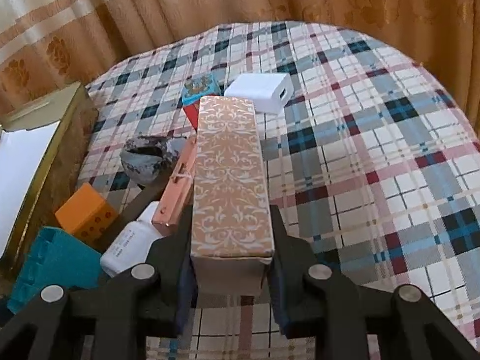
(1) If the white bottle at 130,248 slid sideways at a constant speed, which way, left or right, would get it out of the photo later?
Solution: Right.
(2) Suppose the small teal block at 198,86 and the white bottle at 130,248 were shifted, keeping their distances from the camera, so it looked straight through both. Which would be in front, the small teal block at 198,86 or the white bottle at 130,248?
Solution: The white bottle.
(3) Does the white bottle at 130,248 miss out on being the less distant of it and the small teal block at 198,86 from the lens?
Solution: No.
